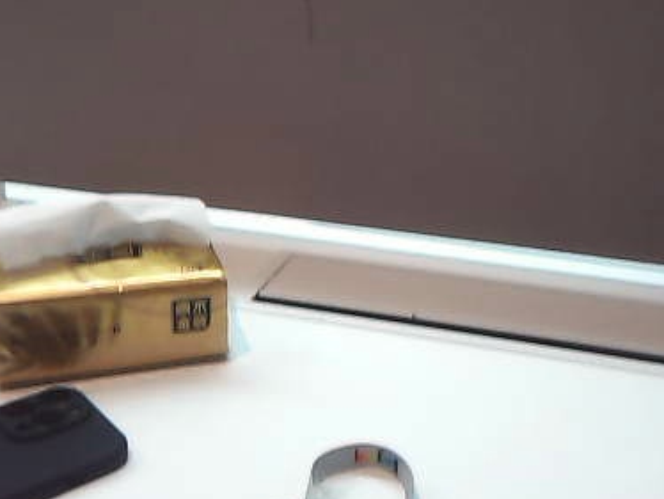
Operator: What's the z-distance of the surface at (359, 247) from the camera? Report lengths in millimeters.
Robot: 714 mm.
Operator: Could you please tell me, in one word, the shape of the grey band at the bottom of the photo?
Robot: Ring
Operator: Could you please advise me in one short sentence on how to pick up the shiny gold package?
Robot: Please grip it gently by its sides so that the soft packaging isn't crushed.
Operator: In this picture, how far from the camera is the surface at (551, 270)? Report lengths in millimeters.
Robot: 675 mm.
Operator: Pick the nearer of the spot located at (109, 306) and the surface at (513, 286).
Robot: The spot located at (109, 306).
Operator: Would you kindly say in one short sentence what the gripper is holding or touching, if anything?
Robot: No gripper fingers can be seen, and nothing appears to be held.
